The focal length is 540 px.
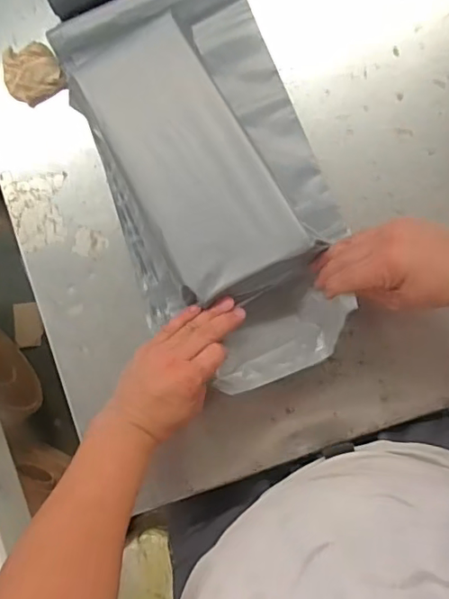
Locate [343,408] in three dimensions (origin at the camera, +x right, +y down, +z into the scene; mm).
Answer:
(140, 129, 633)

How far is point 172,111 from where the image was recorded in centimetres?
58.2

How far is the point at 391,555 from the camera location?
0.931 ft

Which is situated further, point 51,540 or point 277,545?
point 51,540

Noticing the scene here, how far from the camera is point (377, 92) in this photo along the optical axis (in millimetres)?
673

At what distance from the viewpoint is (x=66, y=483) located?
47.6cm

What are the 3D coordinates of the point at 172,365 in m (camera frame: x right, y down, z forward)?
(-0.052, 0.066, 0.532)

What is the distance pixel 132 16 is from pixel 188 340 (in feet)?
1.384

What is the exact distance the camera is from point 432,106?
0.661m

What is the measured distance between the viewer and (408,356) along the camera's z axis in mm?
630

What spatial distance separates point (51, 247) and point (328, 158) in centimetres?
36.8

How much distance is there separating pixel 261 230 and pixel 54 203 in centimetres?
30.3

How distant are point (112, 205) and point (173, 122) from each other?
0.156m

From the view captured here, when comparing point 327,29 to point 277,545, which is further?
point 327,29

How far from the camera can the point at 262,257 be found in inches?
21.76

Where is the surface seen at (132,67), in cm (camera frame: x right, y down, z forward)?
(-10.0, -25.3, 59.6)

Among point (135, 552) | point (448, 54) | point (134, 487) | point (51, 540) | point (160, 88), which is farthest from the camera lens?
point (135, 552)

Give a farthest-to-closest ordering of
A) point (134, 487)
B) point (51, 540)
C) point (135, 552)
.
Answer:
point (135, 552), point (134, 487), point (51, 540)

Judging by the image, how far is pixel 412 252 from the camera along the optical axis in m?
0.499

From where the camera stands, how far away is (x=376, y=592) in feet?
0.862

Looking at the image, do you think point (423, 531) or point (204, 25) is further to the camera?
point (204, 25)

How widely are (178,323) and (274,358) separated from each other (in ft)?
0.360

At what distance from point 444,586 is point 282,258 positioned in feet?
1.158
